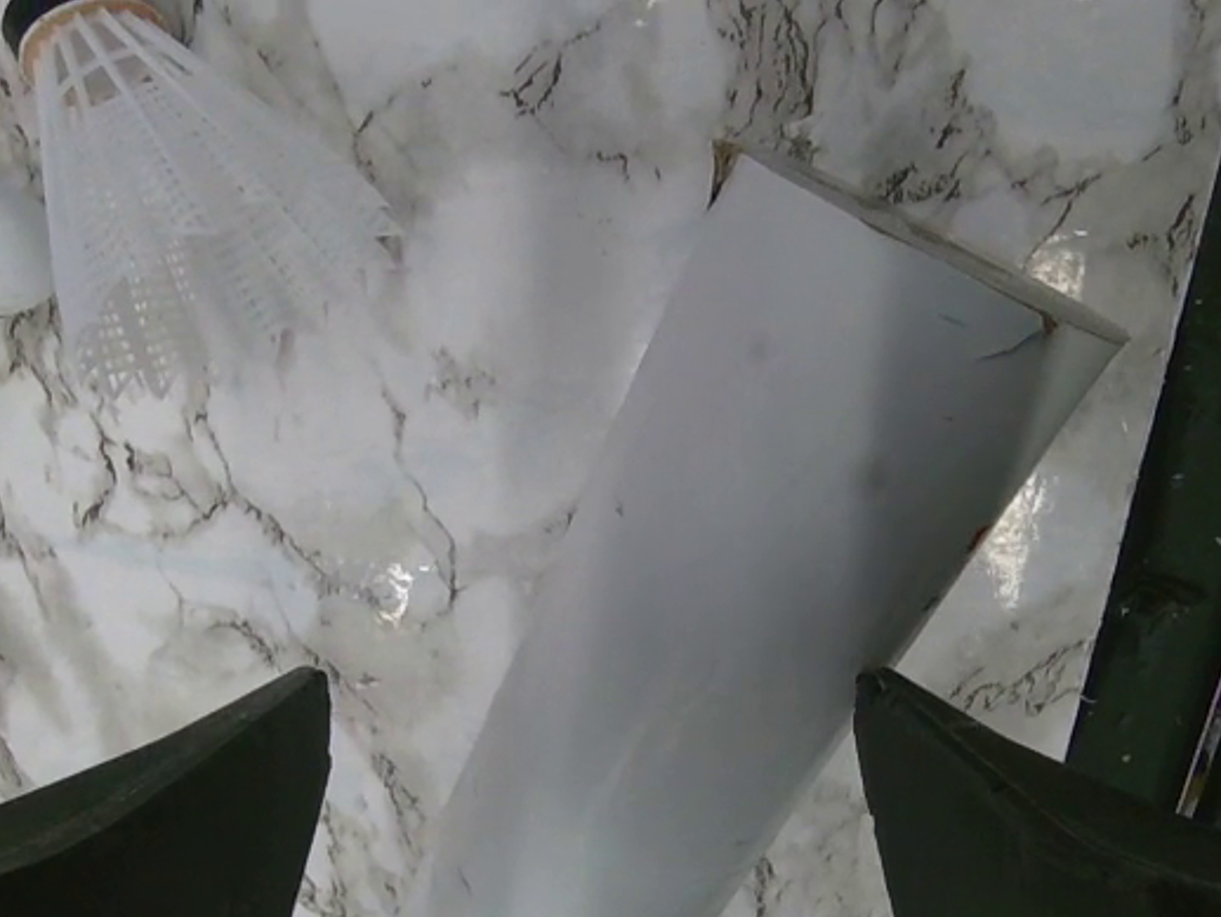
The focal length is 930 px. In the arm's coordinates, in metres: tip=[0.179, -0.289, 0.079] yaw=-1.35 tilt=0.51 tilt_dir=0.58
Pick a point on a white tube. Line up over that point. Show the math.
White tube: pixel (748, 654)
Where the gripper would land: (596, 682)
Offset right in the picture ≈ 0.025 m
Offset up in the picture ≈ 0.010 m
Picture right, in the arm's axes = (cos(yaw), sin(yaw)) = (cos(-1.35), sin(-1.35)) = (0.219, -0.976)
Picture up, in the arm's axes = (-sin(yaw), cos(yaw)) = (0.976, 0.219)
Move = offset right × picture right + offset up × picture up = 0.025 × (0.219, -0.976) + 0.010 × (0.976, 0.219) = (0.015, -0.022) m
Goal = tip + move = (0.179, -0.289) + (0.015, -0.022) = (0.194, -0.311) m
Distance to move = √(0.015² + (-0.022)²) = 0.027 m
Lined up already (within 0.02 m)? 0.027 ≥ 0.02, so no
